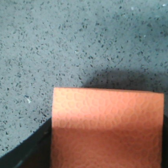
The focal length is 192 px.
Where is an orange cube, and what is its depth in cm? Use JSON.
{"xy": [107, 132], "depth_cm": 9.5}
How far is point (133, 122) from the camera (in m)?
0.096
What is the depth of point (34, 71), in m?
0.177
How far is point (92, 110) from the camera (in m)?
0.100
